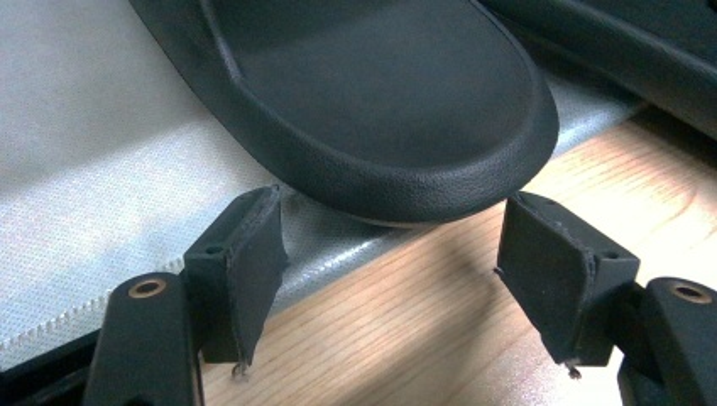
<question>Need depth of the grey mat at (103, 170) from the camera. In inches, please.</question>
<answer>About 5.2 inches.</answer>
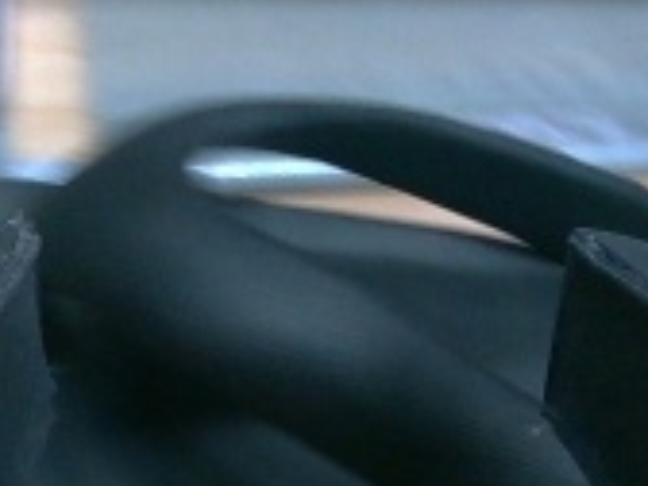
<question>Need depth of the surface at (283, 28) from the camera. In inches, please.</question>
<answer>About 10.5 inches.</answer>
